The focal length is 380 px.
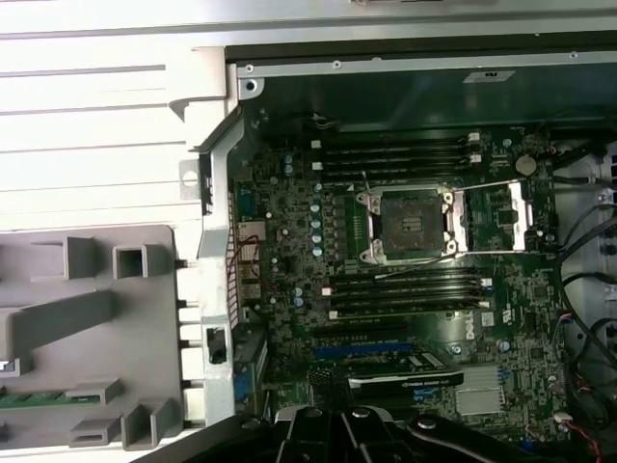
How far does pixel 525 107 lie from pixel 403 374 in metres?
0.24

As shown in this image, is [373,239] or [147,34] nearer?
[373,239]

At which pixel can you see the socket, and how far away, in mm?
(410, 225), 363 mm

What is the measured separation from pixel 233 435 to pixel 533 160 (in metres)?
0.38

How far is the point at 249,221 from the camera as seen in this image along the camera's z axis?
337mm

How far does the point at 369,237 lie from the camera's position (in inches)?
14.15

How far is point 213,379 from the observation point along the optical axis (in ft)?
0.69

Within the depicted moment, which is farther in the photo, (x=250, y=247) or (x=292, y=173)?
(x=292, y=173)

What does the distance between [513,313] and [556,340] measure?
51 mm

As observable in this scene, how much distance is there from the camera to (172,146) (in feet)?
1.26

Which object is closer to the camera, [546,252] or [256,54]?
[256,54]

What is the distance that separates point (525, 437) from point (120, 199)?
1.501ft

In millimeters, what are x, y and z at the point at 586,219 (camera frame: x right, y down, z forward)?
(283, -16, 383)

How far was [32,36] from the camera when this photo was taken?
385 mm

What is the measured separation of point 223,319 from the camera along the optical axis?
0.21 m

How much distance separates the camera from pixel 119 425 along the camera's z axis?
1.187ft

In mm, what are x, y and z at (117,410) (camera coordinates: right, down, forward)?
(-184, 170, 367)

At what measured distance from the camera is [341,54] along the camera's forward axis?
215mm
